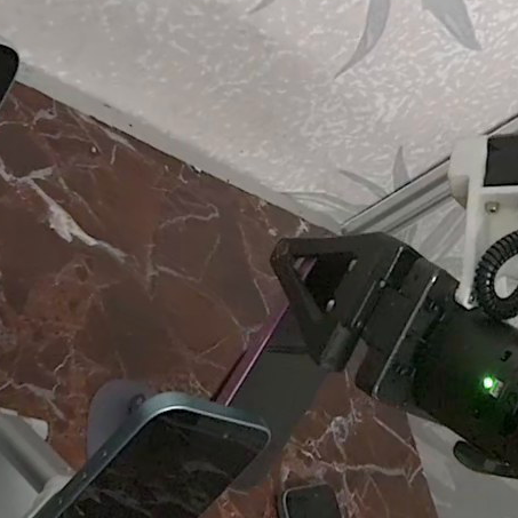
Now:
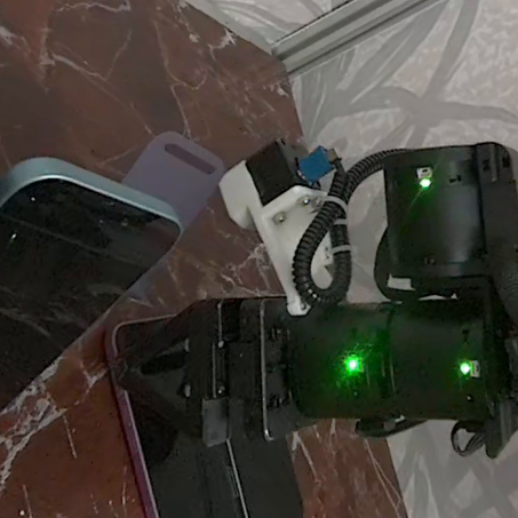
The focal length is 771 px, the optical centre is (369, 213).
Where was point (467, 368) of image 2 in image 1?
moved
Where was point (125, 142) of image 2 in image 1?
[216, 335]
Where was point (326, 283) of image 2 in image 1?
moved
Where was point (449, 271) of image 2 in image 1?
moved
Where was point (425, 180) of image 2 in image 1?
moved
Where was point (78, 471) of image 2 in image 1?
out of view
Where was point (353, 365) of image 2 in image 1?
moved
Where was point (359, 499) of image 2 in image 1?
out of view
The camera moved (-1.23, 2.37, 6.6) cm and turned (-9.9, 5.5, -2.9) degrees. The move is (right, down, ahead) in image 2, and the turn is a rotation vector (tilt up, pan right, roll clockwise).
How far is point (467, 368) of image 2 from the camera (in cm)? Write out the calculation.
Match in image 1: it moved, so can't triangulate
Depth by eye ≈ 36.2 cm
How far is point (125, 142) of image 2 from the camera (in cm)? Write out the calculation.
Match in image 1: (216, 335)
Lens distortion: small, but non-square pixels can throw off triangulation
Depth by eye ≈ 52.5 cm
